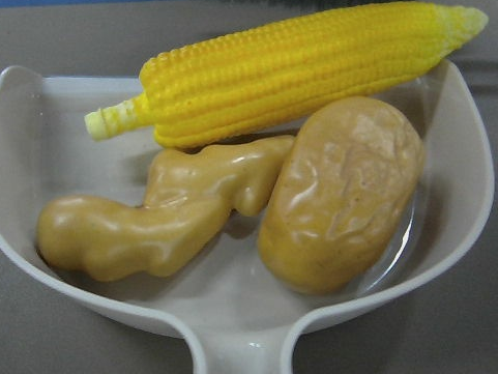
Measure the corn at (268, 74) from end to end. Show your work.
Physical span ~ 20.8 cm
Opposite edges: (87, 125), (484, 15)
Span in the image = sqrt((484 - 87)**2 + (125 - 15)**2) = 412 px
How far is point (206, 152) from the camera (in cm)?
21.8
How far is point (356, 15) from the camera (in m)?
0.227
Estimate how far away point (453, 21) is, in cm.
23.5
